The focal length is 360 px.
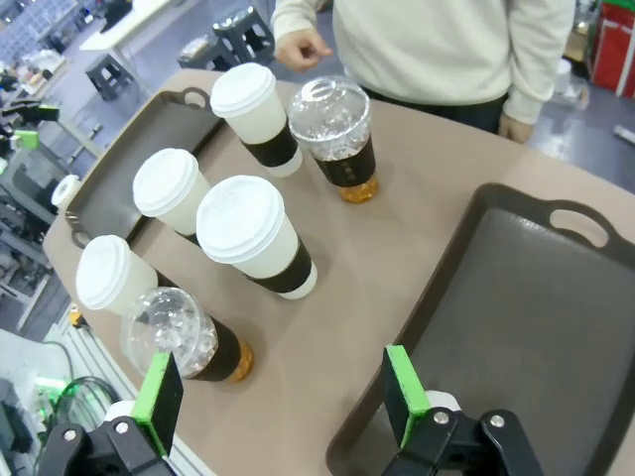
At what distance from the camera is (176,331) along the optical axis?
29.4 cm

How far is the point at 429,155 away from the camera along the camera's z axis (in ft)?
1.606

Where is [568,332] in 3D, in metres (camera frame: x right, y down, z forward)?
(0.280, 0.096, 0.326)

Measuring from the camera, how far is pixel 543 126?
147.2 centimetres

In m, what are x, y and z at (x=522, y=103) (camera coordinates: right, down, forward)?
(0.363, -0.255, 0.531)

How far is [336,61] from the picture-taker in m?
2.053

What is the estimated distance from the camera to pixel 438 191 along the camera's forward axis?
1.503 feet

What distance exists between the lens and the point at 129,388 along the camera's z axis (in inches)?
24.78

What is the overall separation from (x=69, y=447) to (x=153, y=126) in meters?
0.828

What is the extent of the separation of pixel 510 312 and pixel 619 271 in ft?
0.537

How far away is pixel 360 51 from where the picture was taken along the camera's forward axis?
569mm

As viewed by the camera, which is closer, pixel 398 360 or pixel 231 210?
pixel 398 360

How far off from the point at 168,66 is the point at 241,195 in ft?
10.918

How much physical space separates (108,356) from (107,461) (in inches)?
29.84

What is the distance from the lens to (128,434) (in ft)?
0.245

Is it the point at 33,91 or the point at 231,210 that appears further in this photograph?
the point at 33,91

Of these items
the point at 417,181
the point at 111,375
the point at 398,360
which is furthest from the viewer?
the point at 111,375

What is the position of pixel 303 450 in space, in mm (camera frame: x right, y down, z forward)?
(-17, 232, 363)

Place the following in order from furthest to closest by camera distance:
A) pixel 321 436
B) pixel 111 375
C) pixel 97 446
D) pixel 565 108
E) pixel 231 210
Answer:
pixel 565 108
pixel 111 375
pixel 321 436
pixel 231 210
pixel 97 446

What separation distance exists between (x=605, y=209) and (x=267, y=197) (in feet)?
1.417

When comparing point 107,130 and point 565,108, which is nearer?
point 565,108

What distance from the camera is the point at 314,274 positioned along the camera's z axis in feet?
1.455

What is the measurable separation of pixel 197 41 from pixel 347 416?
7.895 feet
